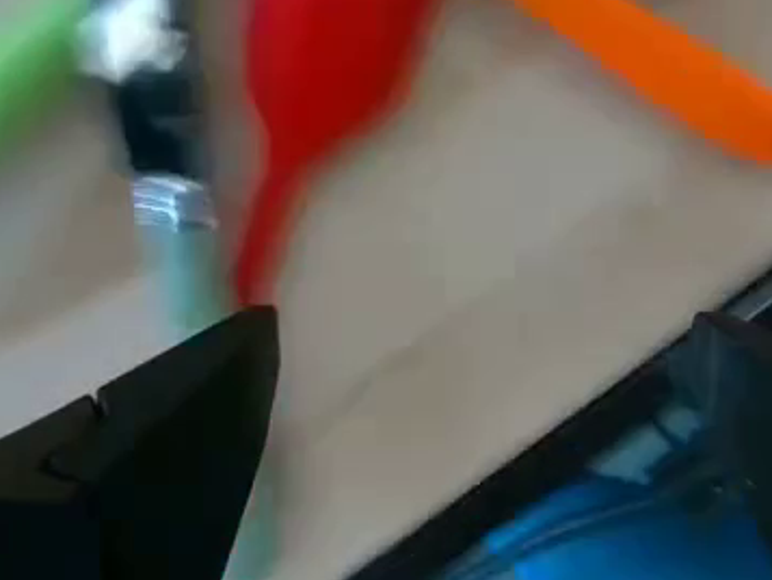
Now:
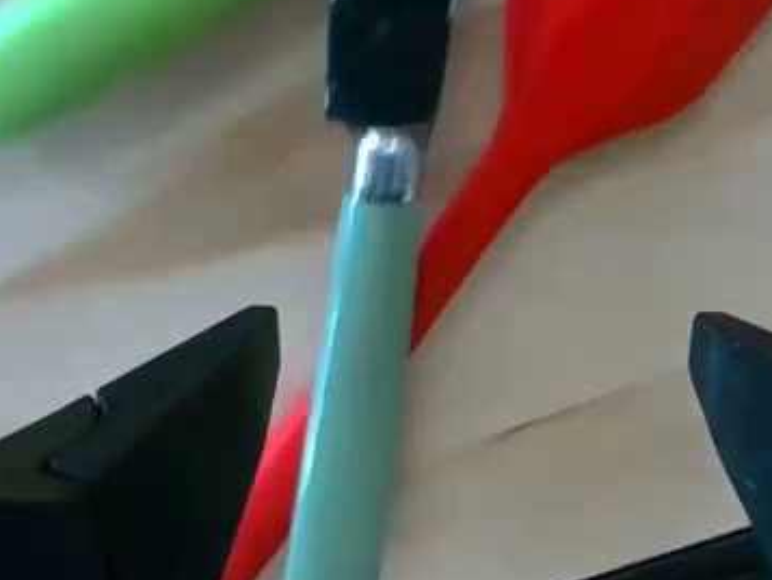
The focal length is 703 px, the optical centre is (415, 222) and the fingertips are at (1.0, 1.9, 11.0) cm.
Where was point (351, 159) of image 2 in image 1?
[158, 204]
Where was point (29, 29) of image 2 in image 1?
out of view
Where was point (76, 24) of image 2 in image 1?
out of view
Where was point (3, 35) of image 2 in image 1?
out of view
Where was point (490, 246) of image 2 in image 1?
[292, 244]
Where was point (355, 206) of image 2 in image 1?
[175, 236]
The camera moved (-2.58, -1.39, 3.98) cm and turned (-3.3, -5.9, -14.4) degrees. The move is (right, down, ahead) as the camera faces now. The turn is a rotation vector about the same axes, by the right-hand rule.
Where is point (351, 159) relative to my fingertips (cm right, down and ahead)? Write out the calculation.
Match in image 1: (158, 204)
Lens distortion: small
Corrected for the turn = (158, 204) rotated by (3.3, 5.9, 14.4) degrees = (253, 112)
Parallax in x = 253 - 351 = -98 px
Pixels from centre = 253 - 415 = -162 px
Depth = (focal length · move right - pixels from centre · move ahead) / parallax = (703 · (-2.58) - (-162) · 3.98) / (-98) = (-1813.74 - (-644.76)) / (-98) = -1168.98 / (-98) = 11.9 cm
Right of the camera = (x - centre x) · depth / focal length = (351 - 415) · 11.9 / 703 = -1.1 cm
Down from the camera = (y - centre y) · depth / focal length = (159 - 222) · 11.9 / 703 = -1.1 cm
Offset = (right, down, depth) - fingertips = (-1.1, -1.1, 11.9) - (1.0, 1.9, 11.0) = (-2.1, -3.0, 0.9) cm
Would the fingertips close on that exact spot? no
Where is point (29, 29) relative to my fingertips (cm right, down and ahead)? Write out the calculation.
Match in image 1: out of view, so can't triangulate
Depth by eye ≈ 10.3 cm
Right of the camera = (x - centre x) · depth / focal length = (29 - 415) · 10.3 / 703 = -5.7 cm
Down from the camera = (y - centre y) · depth / focal length = (29 - 222) · 10.3 / 703 = -2.8 cm
Offset = (right, down, depth) - fingertips = (-5.7, -2.8, 10.3) - (1.0, 1.9, 11.0) = (-6.7, -4.7, -0.7) cm
Would the fingertips close on that exact spot? no
